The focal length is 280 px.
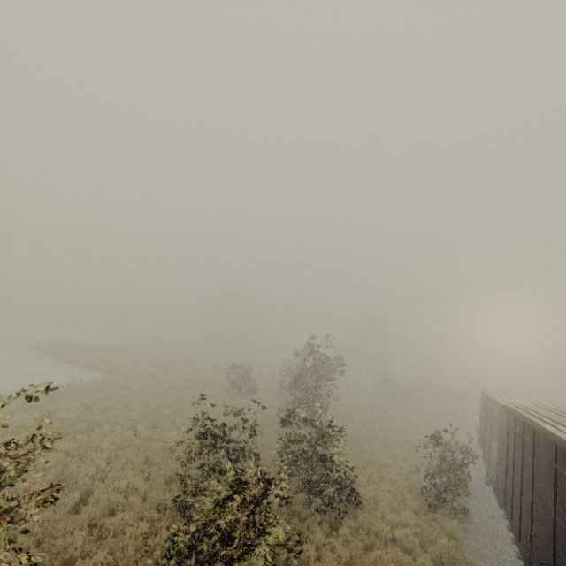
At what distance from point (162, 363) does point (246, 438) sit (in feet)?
98.1

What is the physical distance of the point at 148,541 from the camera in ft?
24.5

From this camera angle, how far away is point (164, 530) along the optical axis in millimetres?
8422

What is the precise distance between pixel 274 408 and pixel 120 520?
16871 mm

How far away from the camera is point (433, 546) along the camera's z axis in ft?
32.0

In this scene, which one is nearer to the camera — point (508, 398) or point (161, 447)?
point (161, 447)

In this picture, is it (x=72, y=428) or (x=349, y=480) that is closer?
(x=349, y=480)

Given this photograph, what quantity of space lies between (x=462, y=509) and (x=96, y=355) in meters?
32.9

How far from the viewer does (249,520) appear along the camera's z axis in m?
5.95

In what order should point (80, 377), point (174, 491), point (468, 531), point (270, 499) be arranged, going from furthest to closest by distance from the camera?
point (80, 377) > point (468, 531) > point (174, 491) > point (270, 499)

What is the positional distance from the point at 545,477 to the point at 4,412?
20.5m

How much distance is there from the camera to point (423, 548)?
10070mm

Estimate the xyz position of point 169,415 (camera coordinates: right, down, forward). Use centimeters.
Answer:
(-728, 847, 1812)

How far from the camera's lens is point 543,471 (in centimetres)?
653

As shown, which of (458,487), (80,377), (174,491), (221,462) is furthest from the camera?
(80,377)

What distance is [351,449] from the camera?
17.4 metres

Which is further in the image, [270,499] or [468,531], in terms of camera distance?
[468,531]

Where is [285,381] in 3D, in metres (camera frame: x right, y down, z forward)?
(0.23, 10.41, 29.88)

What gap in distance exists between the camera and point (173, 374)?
28875 mm

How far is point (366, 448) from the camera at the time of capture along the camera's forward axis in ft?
60.6

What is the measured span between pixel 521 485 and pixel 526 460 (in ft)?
2.96
